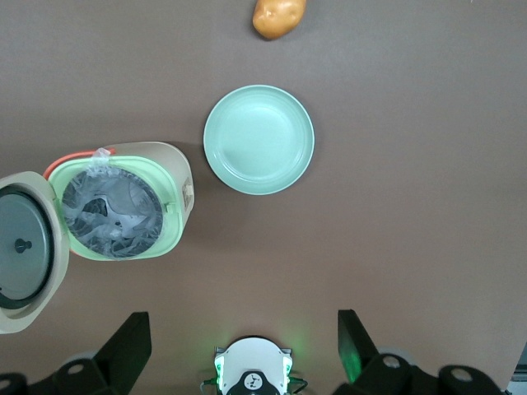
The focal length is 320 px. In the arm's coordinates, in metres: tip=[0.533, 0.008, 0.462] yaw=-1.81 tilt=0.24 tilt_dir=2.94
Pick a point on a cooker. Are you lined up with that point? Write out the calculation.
Cooker: at (124, 210)
Going straight down, the gripper lands at: (259, 137)
Error right in the image ≈ -0.186 m
Error up in the image ≈ -0.063 m
Image right, in the arm's axes = (cos(yaw), sin(yaw)) = (cos(-1.81), sin(-1.81)) = (-0.237, -0.972)
Image up, in the arm's axes = (-sin(yaw), cos(yaw)) = (0.972, -0.237)
Move = error right * image right + error up * image up = -0.186 * (-0.237, -0.972) + (-0.063) * (0.972, -0.237) = (-0.017, 0.196) m
Goal = tip + move = (0.533, 0.008) + (-0.017, 0.196) = (0.516, 0.204) m
Distance to move = sqrt((-0.017)^2 + 0.196^2) = 0.197 m
Lined up (within 0.02 m)? 0.197 >= 0.02, so no
